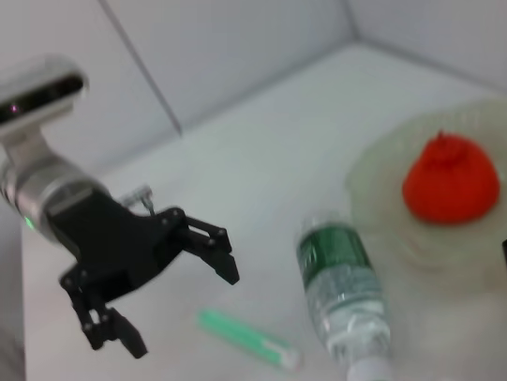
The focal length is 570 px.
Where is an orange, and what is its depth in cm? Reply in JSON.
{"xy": [452, 178], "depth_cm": 49.5}
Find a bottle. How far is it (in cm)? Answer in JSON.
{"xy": [351, 299], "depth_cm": 41.2}
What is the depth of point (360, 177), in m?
0.535
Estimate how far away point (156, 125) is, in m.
0.886
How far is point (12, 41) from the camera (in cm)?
75.8
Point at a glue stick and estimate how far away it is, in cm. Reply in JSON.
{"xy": [248, 339], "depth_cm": 47.4}
